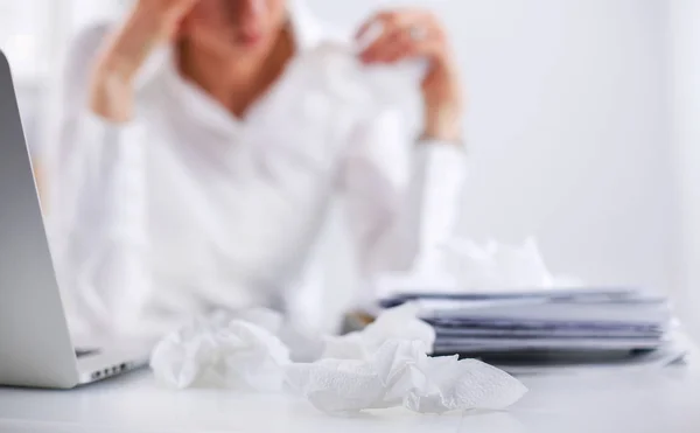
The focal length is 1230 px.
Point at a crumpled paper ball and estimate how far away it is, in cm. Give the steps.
Pixel: (405, 382)
Edge pixels: (288, 379), (526, 389)
Apparent size = sqrt((526 - 288)^2 + (389 - 379)^2) = 238 px
Real size ≈ 16.0 cm
Depth = focal length * real size / apparent size = 1230 * 16.0 / 238 = 82.7 cm
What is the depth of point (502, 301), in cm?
100.4
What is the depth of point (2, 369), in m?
0.914
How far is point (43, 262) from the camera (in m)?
0.868
